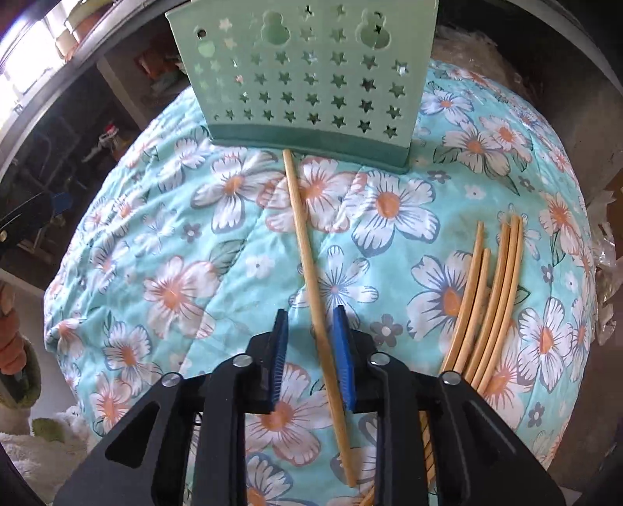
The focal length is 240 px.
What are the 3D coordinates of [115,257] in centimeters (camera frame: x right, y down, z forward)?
(-17.9, 0.0, 16.8)

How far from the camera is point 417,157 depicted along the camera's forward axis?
6.44 inches

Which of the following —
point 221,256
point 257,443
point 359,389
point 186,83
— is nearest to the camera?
point 359,389

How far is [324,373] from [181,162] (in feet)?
0.71

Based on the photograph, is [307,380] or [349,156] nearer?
[307,380]

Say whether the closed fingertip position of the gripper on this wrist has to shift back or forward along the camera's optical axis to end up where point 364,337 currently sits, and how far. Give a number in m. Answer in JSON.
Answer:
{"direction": "back", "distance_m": 0.036}

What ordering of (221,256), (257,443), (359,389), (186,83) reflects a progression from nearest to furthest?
(359,389), (257,443), (221,256), (186,83)

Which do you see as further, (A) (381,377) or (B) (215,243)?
(B) (215,243)

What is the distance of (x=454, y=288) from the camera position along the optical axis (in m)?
0.12

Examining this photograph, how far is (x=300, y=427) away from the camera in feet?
0.36

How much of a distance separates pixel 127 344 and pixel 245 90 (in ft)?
0.70

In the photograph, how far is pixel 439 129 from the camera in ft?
0.56

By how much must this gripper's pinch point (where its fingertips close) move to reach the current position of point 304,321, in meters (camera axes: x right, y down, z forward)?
(-0.004, -0.001, 0.001)

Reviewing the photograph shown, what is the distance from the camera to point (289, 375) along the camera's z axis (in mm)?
120

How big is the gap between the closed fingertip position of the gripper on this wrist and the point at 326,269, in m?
0.03

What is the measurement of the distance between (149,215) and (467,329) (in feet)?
0.85

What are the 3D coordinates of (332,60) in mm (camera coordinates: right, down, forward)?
(14, -117, 106)

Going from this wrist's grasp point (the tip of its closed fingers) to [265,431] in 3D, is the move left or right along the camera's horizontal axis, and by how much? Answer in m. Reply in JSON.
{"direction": "left", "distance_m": 0.026}

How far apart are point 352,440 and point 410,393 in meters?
0.07

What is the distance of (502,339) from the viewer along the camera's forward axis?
0.10m

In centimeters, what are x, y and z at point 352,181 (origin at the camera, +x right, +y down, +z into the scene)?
(3.0, -5.2, 15.7)

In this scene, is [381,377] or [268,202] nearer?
[381,377]

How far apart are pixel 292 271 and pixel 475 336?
0.387 feet

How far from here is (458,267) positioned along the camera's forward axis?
12.5cm

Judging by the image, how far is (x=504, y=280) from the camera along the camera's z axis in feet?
0.38

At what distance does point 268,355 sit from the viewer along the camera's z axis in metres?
0.08

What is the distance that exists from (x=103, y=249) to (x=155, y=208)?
0.08 m
